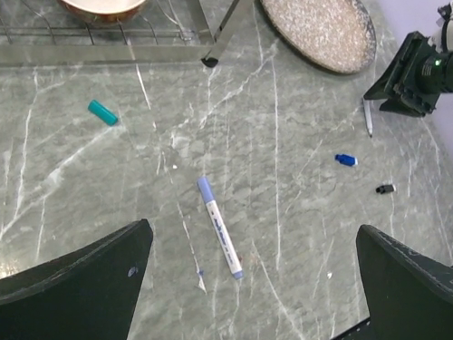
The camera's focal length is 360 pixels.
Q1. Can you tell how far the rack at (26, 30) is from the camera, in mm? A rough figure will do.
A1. about 371 mm

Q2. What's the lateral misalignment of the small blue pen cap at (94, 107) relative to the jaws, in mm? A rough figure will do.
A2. 183 mm left

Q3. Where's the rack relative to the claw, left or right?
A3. left

